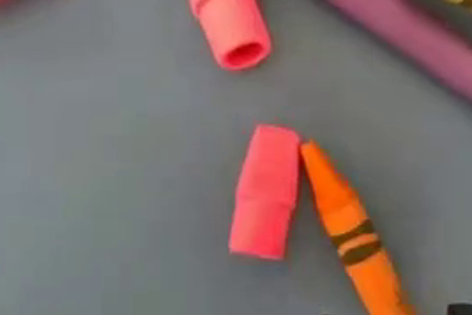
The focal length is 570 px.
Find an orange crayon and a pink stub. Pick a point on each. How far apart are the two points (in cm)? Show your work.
Orange crayon: at (379, 287), depth ≈ 11.0 cm
Pink stub: at (266, 193), depth ≈ 10.3 cm
Difference in the image plane ≈ 2.7 cm
Depth difference = 11.0 − 10.3 = 0.7 cm
Total distance = √(difference in the image plane² + depth difference²) = √(2.7² + 0.7²) = 2.8 cm
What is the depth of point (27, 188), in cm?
11.0
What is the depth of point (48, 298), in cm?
11.4
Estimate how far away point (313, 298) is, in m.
0.117
